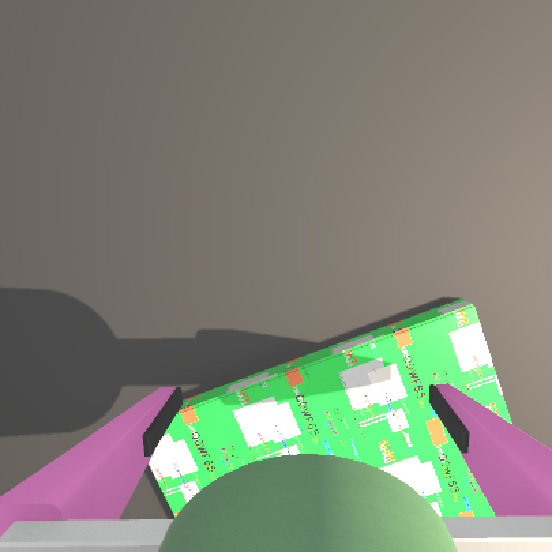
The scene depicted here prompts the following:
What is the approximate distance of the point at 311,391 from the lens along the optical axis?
0.549 feet

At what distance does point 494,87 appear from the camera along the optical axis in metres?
0.145

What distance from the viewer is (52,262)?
0.179 metres

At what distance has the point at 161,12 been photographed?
153 mm

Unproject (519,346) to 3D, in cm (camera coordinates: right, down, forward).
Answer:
(12.9, 3.8, 16.6)

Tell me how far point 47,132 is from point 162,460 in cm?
17.1

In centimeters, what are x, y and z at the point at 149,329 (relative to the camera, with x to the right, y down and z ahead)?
(-6.4, 2.8, 18.1)

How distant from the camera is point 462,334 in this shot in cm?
15.6

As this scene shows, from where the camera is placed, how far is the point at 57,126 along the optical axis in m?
0.166

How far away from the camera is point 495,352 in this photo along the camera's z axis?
0.168m

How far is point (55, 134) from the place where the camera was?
0.167 meters

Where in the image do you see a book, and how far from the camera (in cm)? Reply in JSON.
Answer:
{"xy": [345, 412], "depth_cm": 16.8}
